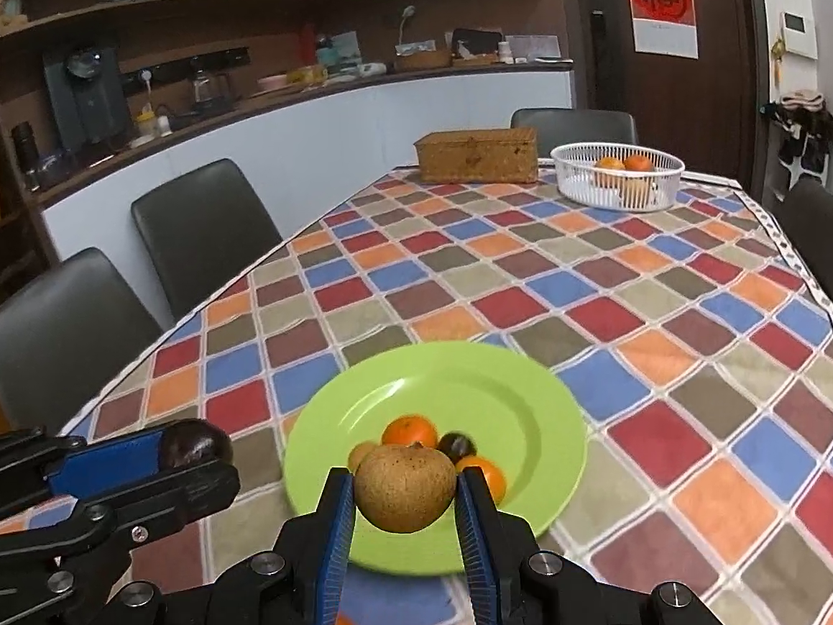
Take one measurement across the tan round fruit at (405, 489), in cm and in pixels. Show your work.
Real size ≈ 2.3 cm
Edges: (405, 446), (405, 532)
Apparent size = 532 − 446 = 86 px
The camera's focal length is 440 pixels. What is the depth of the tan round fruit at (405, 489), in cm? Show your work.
Distance from the camera = focal length × real size / apparent size = 440 × 2.3 / 86 = 11.8 cm
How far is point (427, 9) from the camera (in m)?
1.650
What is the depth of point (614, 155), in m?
0.791
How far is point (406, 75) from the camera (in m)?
1.683
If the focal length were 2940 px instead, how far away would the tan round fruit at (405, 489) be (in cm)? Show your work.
Distance from the camera = focal length × real size / apparent size = 2940 × 2.3 / 86 = 78.6 cm
